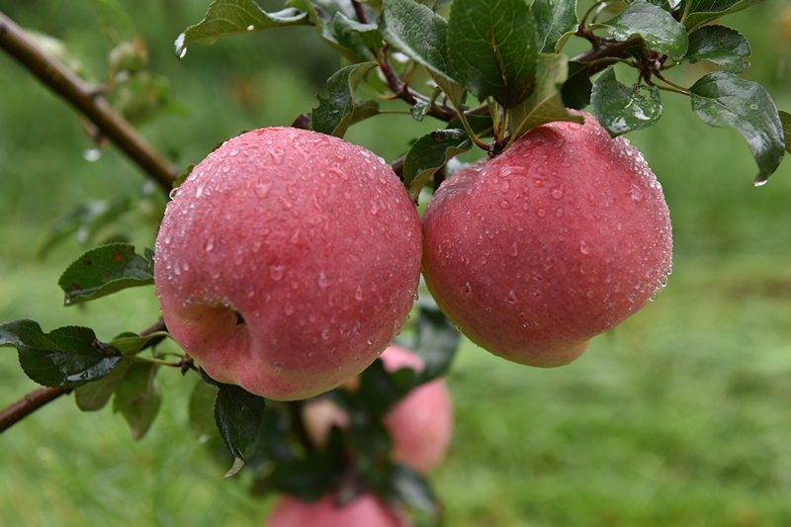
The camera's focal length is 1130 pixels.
Along the viewing direction, how far away is the apple with water droplets at column 287, row 262?
Options: 19 cm | 33 cm
33 cm
Along the viewing direction, how far away is the green leaf at column 105, row 273?
Options: 101 cm | 40 cm | 63 cm | 25 cm
40 cm
Along the viewing direction, how far away is the leaf with serrated edge at column 743, row 116?
Options: 142 cm | 34 cm | 17 cm | 69 cm
34 cm
Would the apple with water droplets at column 287, row 262 go between two walls 20 cm apart?
Options: No | Yes
Yes
Can you tell whether the green leaf at column 105, row 273 is broader than 4 cm?
Options: No | Yes
No
I need the actual distance from the leaf with serrated edge at column 743, row 116 to the apple with water droplets at column 287, row 262, not the on-screen one.
Options: 14 cm | 6 cm | 23 cm | 9 cm
14 cm
